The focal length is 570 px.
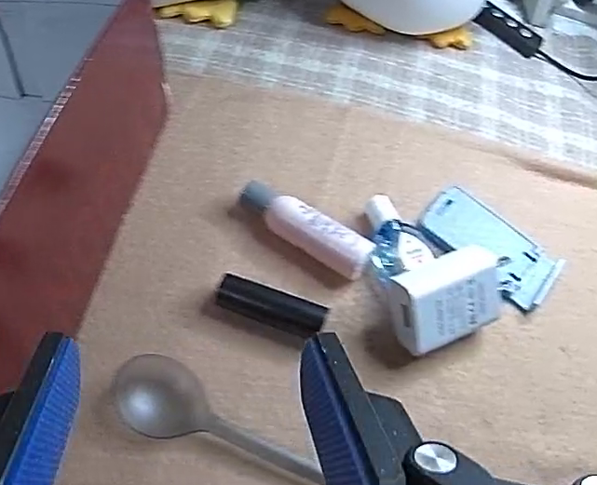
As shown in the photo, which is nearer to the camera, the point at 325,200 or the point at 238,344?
the point at 238,344

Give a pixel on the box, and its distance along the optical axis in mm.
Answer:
(56, 206), 209 mm

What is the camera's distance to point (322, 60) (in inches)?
14.68

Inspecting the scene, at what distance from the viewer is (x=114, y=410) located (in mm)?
239

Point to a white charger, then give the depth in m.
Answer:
[447, 299], 0.248 m

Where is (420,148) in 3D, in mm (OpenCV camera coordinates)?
(73, -54, 333)

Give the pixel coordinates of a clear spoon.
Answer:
(158, 406)

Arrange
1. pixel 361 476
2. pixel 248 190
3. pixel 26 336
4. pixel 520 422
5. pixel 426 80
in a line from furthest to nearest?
pixel 426 80 → pixel 248 190 → pixel 520 422 → pixel 26 336 → pixel 361 476

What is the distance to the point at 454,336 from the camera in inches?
10.05

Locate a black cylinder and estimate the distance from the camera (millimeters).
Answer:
(270,299), 260 millimeters

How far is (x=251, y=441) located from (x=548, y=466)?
140 mm

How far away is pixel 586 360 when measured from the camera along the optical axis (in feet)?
0.877

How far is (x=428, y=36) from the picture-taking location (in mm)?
391

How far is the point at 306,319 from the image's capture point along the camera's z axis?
0.842ft

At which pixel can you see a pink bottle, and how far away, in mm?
(307, 229), 277 mm

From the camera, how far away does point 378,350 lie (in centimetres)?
26.5

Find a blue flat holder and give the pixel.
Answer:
(494, 243)

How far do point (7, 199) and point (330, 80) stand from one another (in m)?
0.243

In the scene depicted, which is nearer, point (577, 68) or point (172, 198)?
point (172, 198)

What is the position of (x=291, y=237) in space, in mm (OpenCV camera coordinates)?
(-4, -2, 283)

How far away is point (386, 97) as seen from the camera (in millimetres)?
358

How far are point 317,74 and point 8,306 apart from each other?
9.93 inches

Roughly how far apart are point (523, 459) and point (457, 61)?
26.7 cm
